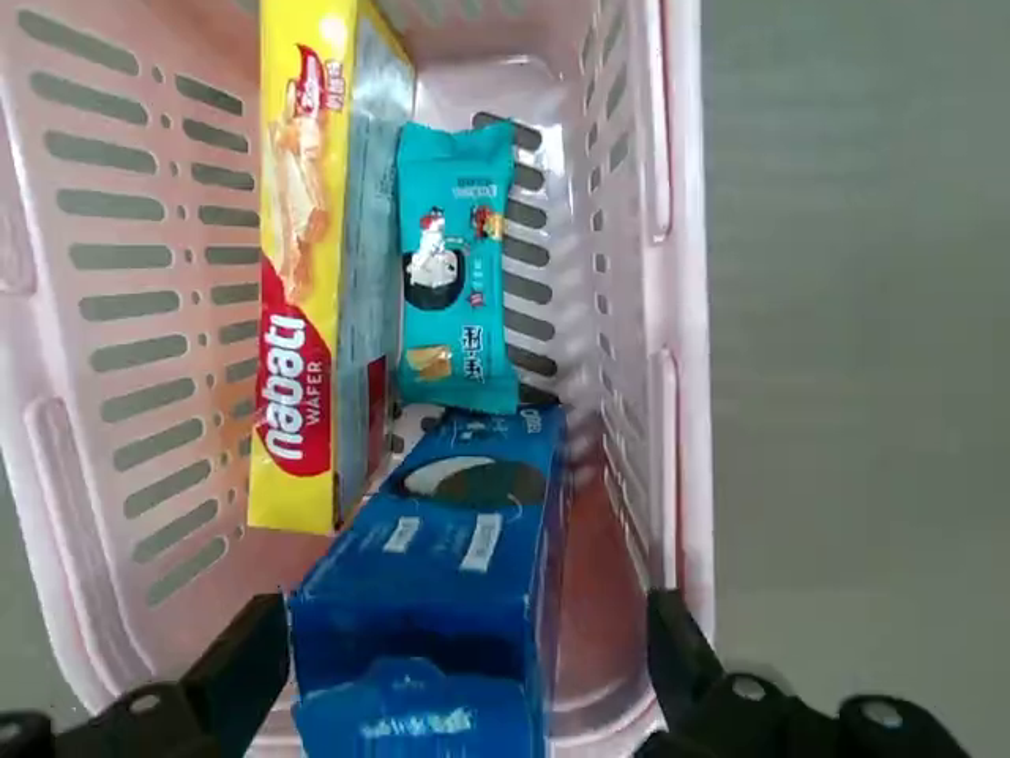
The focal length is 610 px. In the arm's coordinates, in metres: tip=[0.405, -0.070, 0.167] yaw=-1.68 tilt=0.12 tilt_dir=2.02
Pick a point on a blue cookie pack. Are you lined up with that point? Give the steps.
Blue cookie pack: pixel (450, 586)
Going straight down, the gripper lands at: (473, 595)
Error right in the image ~ -0.004 m
Error up in the image ~ 0.008 m
Image right, in the arm's axes = (cos(yaw), sin(yaw)) = (cos(-1.68), sin(-1.68)) = (-0.109, -0.994)
Image up, in the arm's axes = (-sin(yaw), cos(yaw)) = (0.994, -0.109)
Move = error right * image right + error up * image up = -0.004 * (-0.109, -0.994) + 0.008 * (0.994, -0.109) = (0.008, 0.003) m
New position = tip + move = (0.405, -0.070) + (0.008, 0.003) = (0.413, -0.067) m
Length of the move = sqrt(0.008**2 + 0.003**2) = 0.009 m
Lined up (within 0.02 m)? 0.009 < 0.02, so yes
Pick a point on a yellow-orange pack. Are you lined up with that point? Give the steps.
Yellow-orange pack: pixel (313, 269)
Going straight down, the gripper lands at: (473, 595)
Error right in the image ~ -0.065 m
Error up in the image ~ 0.083 m
Image right, in the arm's axes = (cos(yaw), sin(yaw)) = (cos(-1.68), sin(-1.68)) = (-0.109, -0.994)
Image up, in the arm's axes = (-sin(yaw), cos(yaw)) = (0.994, -0.109)
Move = error right * image right + error up * image up = -0.065 * (-0.109, -0.994) + 0.083 * (0.994, -0.109) = (0.090, 0.056) m
New position = tip + move = (0.405, -0.070) + (0.090, 0.056) = (0.495, -0.014) m
Length of the move = sqrt(0.090**2 + 0.056**2) = 0.106 m
Lined up (within 0.02 m)? 0.106 >= 0.02, so no
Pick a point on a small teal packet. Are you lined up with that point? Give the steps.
Small teal packet: pixel (455, 269)
Going straight down, the gripper lands at: (473, 595)
Error right in the image ~ -0.026 m
Error up in the image ~ 0.083 m
Image right, in the arm's axes = (cos(yaw), sin(yaw)) = (cos(-1.68), sin(-1.68)) = (-0.109, -0.994)
Image up, in the arm's axes = (-sin(yaw), cos(yaw)) = (0.994, -0.109)
Move = error right * image right + error up * image up = -0.026 * (-0.109, -0.994) + 0.083 * (0.994, -0.109) = (0.085, 0.017) m
New position = tip + move = (0.405, -0.070) + (0.085, 0.017) = (0.490, -0.053) m
Length of the move = sqrt(0.085**2 + 0.017**2) = 0.087 m
Lined up (within 0.02 m)? 0.087 >= 0.02, so no
